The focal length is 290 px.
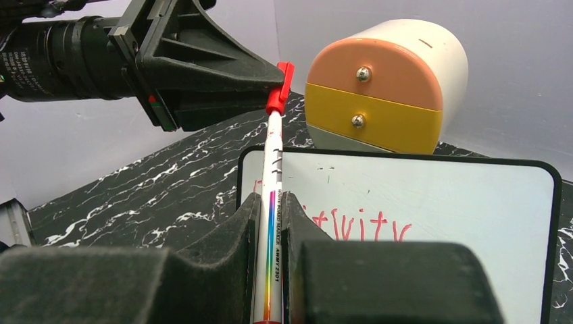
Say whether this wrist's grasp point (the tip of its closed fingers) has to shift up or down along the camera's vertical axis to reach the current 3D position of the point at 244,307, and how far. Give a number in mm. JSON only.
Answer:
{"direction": "down", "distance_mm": 22}

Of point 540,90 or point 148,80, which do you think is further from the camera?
point 540,90

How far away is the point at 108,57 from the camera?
19.5 centimetres

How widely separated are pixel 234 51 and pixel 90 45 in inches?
3.81

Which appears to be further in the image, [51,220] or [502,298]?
[51,220]

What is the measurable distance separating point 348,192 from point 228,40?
0.178m

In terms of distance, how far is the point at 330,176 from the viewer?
29.7 centimetres

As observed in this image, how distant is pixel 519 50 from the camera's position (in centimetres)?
49.2

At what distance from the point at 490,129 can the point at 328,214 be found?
476 mm

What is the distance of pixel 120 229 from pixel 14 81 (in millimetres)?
352

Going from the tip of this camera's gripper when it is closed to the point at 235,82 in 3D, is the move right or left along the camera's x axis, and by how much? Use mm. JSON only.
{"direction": "left", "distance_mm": 23}

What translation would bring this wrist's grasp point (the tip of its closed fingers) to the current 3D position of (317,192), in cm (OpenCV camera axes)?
(3.9, 1.0, 15.2)

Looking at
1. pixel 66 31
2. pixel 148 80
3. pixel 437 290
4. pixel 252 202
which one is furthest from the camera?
pixel 66 31

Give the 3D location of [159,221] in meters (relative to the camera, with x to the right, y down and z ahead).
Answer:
(-0.220, 0.096, 0.506)

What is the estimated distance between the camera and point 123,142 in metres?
0.681

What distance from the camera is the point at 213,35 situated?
7.98 inches

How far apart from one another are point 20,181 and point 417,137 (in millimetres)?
732

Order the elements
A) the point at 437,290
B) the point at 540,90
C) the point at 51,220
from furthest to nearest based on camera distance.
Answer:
the point at 51,220 > the point at 540,90 > the point at 437,290

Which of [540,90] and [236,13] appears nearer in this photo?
[540,90]

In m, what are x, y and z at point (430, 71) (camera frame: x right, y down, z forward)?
(0.182, -0.119, 0.370)

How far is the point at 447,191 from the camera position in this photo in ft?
0.882

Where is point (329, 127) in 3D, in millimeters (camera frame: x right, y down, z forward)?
(74, -66, 506)

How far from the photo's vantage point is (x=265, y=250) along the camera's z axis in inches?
4.42

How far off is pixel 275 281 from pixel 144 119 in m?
0.695

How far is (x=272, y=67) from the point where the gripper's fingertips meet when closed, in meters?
0.088

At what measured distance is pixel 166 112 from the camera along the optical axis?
0.198 metres

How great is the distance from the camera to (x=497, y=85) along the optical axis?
1.760 ft
